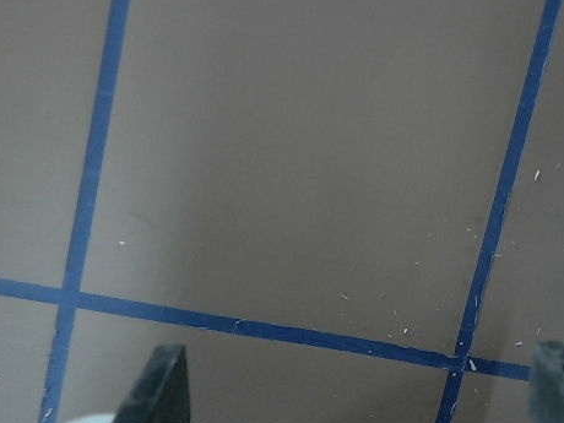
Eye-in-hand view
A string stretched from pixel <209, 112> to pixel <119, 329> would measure 0.14m.
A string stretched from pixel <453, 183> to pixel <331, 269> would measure 0.09m.
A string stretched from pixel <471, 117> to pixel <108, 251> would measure 0.23m.
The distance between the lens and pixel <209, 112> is 0.33m.
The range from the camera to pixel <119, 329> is 0.35m.
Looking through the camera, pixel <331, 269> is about 0.34m away.
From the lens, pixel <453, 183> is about 0.34m away.
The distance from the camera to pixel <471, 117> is 0.33m.
